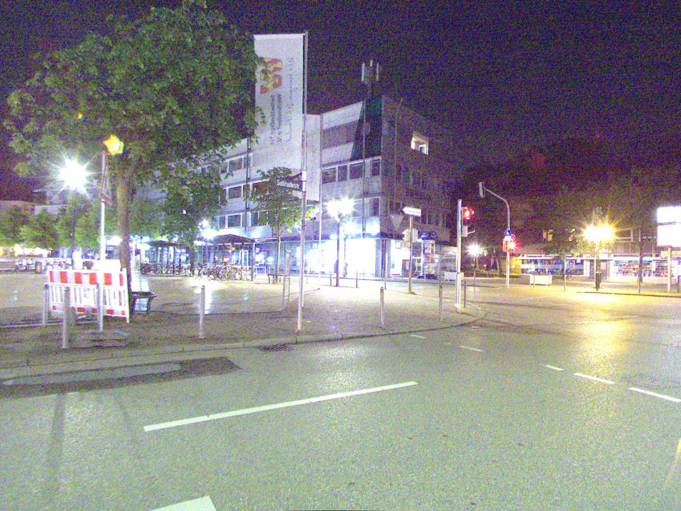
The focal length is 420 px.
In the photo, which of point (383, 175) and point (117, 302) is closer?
point (117, 302)

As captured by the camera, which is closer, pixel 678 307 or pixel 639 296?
pixel 678 307

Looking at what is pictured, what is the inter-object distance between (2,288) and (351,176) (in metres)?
29.4

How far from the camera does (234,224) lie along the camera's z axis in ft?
174

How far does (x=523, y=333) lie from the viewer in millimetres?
8965

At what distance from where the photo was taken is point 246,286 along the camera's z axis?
18.3 m

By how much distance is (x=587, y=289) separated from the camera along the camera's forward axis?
24233 millimetres

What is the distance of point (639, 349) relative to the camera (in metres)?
7.13

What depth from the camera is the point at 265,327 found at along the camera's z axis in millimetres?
8485

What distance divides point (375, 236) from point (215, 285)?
76.7ft

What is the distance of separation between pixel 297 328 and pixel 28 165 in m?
6.28

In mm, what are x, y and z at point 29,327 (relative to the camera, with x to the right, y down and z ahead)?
(-5632, 1256, 7543)

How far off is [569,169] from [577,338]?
2674 inches

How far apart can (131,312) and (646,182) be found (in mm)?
45098

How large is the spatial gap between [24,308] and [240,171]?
44055mm

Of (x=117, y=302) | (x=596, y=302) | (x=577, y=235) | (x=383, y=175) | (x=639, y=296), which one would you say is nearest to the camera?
(x=117, y=302)

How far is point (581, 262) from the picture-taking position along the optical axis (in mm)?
50604

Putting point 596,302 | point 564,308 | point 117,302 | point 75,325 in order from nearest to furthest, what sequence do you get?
1. point 75,325
2. point 117,302
3. point 564,308
4. point 596,302

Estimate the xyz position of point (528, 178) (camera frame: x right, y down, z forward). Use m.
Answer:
(31.09, -12.27, 69.72)

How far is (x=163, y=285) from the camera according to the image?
58.6ft

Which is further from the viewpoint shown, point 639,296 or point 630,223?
point 630,223

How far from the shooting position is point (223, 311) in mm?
10632

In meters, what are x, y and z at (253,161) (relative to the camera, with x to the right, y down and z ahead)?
(-2.60, -2.70, 12.54)
